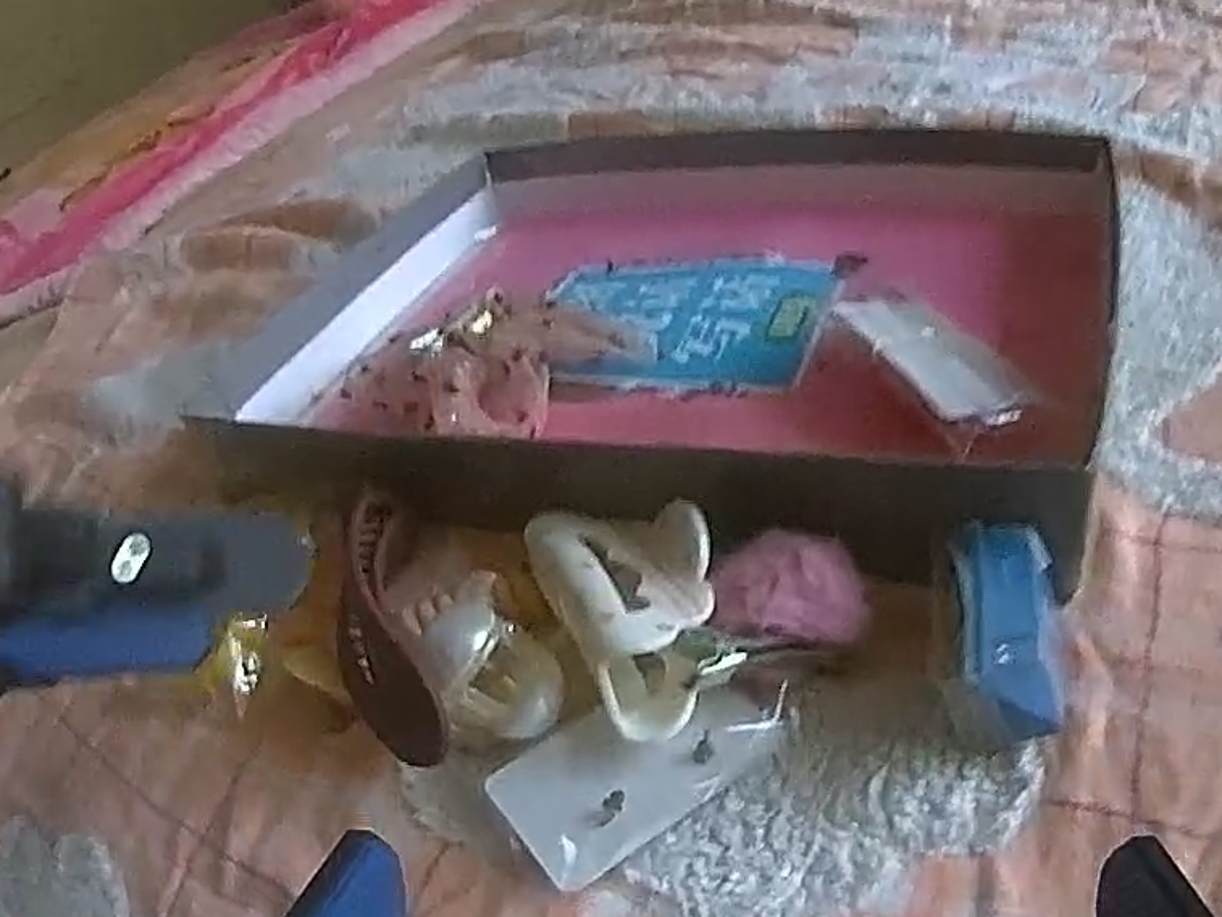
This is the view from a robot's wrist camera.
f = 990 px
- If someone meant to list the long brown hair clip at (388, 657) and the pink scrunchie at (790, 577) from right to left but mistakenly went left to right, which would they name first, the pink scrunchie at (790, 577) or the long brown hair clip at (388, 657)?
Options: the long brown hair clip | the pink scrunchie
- the long brown hair clip
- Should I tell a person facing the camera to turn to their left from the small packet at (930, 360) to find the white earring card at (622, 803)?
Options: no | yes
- no
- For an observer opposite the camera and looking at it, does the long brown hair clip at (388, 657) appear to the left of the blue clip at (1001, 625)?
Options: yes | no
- no
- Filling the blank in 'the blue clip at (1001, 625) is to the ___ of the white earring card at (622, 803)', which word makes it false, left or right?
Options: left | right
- left
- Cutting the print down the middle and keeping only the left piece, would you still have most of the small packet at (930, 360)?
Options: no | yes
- no
